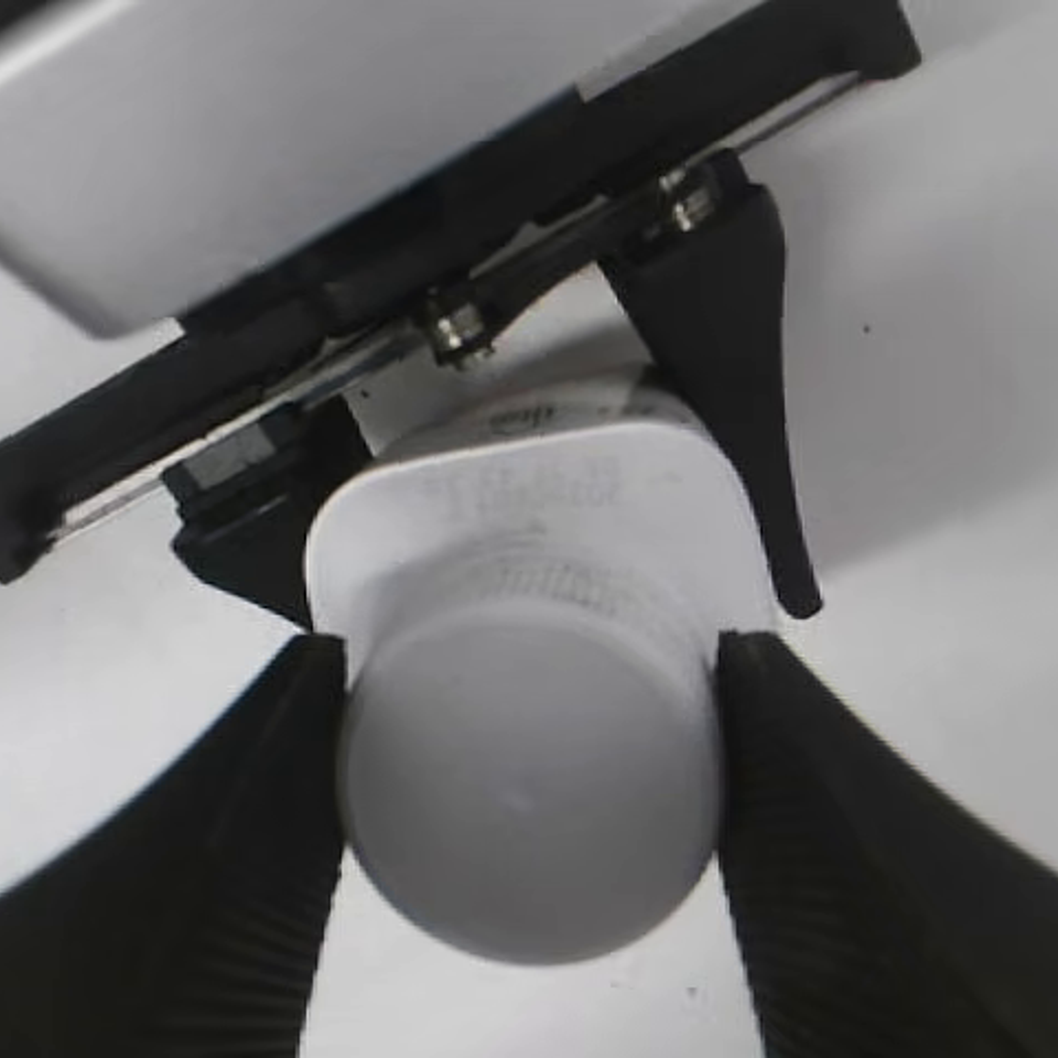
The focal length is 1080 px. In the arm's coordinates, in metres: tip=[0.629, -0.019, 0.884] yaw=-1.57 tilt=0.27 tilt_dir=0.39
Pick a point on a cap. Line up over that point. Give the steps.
Cap: at (530, 790)
Going straight down, the gripper lands at: (534, 715)
Error right in the image: about 0.001 m
Error up in the image: about 0.001 m
Image right, in the arm's axes = (cos(yaw), sin(yaw)) = (cos(-1.57), sin(-1.57)) = (0.001, -1.000)
Image up, in the arm's axes = (-sin(yaw), cos(yaw)) = (1.000, 0.001)
Move = error right * image right + error up * image up = 0.001 * (0.001, -1.000) + 0.001 * (1.000, 0.001) = (0.001, -0.001) m
New position = tip + move = (0.629, -0.019) + (0.001, -0.001) = (0.630, -0.020) m
Distance to move = sqrt(0.001^2 + (-0.001)^2) = 0.001 m
Lined up to begin with (within 0.02 m)? 0.001 < 0.02, so yes
